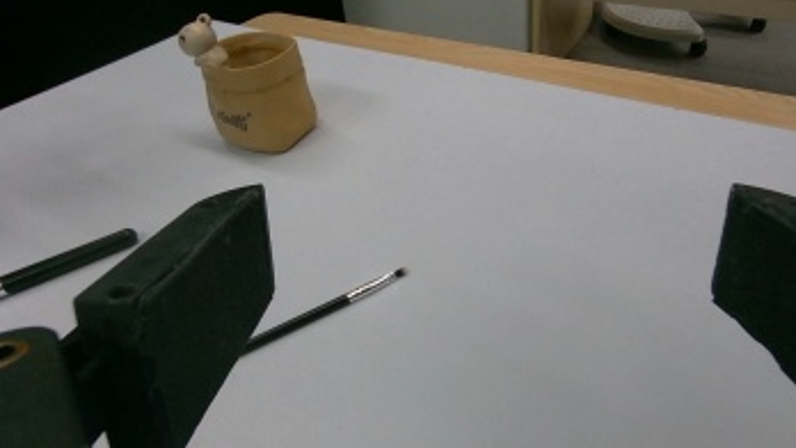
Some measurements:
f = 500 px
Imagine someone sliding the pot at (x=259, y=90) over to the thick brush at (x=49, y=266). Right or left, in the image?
left
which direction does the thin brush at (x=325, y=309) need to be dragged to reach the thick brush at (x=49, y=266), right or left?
left
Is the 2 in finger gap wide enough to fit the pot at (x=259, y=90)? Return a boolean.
false
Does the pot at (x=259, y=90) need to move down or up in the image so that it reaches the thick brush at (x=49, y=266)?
down
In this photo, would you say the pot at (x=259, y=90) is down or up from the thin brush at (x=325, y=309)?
up
